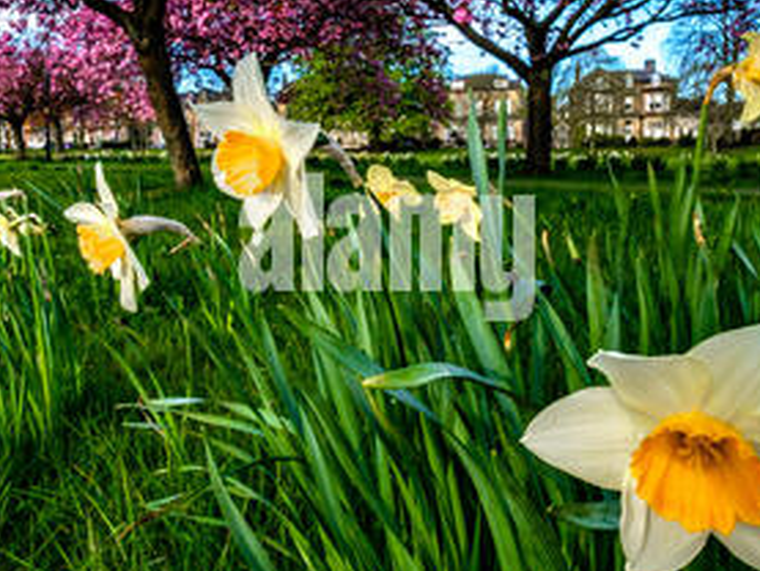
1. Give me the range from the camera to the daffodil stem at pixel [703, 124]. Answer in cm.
32.9
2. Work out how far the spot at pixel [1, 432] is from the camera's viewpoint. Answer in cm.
45.3
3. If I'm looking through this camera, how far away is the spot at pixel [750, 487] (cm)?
27.8
